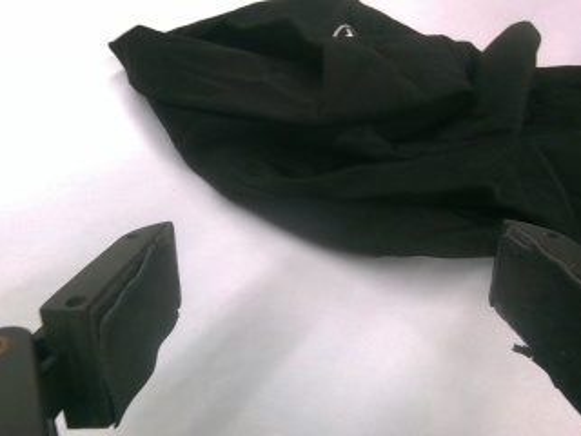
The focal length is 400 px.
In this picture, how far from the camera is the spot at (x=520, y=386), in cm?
14.7
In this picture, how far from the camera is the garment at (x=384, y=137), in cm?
18.0
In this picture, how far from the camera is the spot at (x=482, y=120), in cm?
18.9
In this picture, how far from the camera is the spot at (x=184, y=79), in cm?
18.4
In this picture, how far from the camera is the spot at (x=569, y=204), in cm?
18.2
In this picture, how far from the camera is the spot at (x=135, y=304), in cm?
7.6
